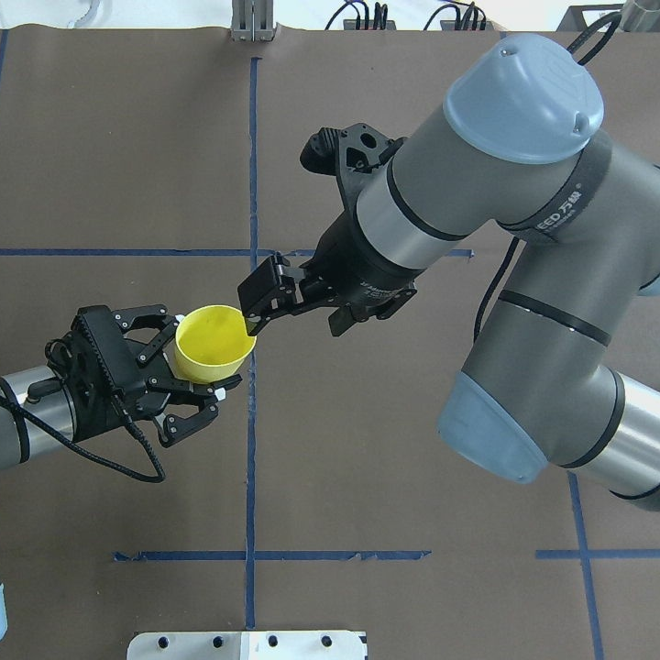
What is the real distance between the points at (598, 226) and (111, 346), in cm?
35.5
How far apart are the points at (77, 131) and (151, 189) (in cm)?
15.6
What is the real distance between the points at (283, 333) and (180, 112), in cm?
39.1
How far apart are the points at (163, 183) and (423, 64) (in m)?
0.46
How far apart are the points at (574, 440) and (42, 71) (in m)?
0.93
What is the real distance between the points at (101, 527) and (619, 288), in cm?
61.6
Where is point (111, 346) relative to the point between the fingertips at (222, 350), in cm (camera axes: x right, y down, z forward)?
-7.7, -0.8, -16.3
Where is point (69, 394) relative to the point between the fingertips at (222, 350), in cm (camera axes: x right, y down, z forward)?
-11.9, 3.3, -13.4
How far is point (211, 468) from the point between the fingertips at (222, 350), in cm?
19.2
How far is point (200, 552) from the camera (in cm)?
75.9
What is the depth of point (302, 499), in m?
0.78
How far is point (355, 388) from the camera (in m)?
0.83
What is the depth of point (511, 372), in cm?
40.4
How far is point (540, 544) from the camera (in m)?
0.76
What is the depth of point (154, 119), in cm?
97.8
